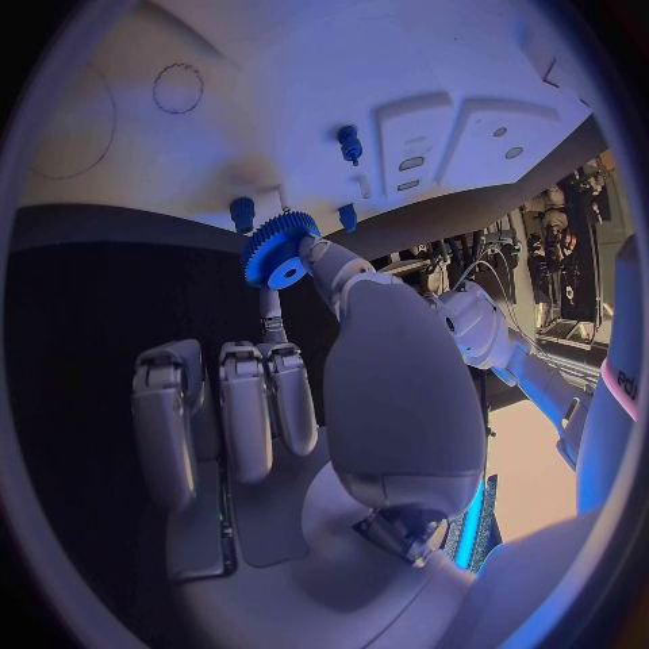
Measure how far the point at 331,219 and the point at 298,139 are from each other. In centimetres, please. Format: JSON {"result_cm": 13.5}
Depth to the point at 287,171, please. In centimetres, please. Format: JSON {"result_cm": 12.1}
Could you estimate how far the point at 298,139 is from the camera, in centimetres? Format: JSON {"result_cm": 9.5}
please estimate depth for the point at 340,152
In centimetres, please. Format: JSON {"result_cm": 11.4}
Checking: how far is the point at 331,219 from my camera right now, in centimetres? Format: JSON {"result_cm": 22.5}
